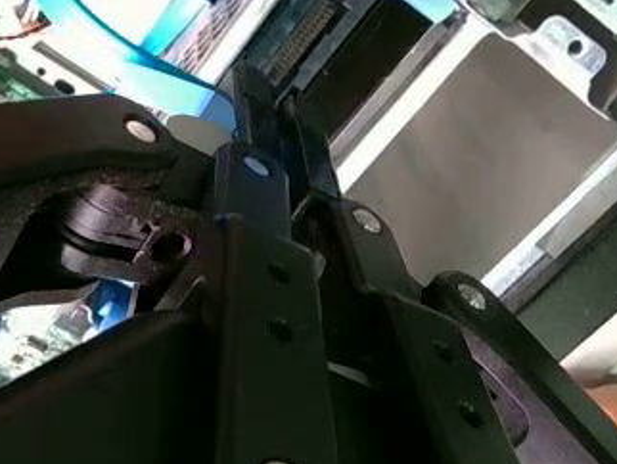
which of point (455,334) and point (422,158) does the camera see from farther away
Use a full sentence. Between point (455,334) and point (422,158), the greater distance from the camera belongs to point (422,158).
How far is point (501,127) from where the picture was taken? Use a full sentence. Point (501,127) is at a depth of 24.0cm.
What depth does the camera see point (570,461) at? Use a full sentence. In camera coordinates, point (570,461) has a depth of 10.6cm.
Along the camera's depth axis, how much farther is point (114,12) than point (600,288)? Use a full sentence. Relative to point (600,288), point (114,12) is further back by 11.0cm.
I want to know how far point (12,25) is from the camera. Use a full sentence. In this image, the depth of point (12,25) is roughly 28.1cm.
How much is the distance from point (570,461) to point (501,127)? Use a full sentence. distance from point (570,461) to point (501,127) is roughly 15.0cm
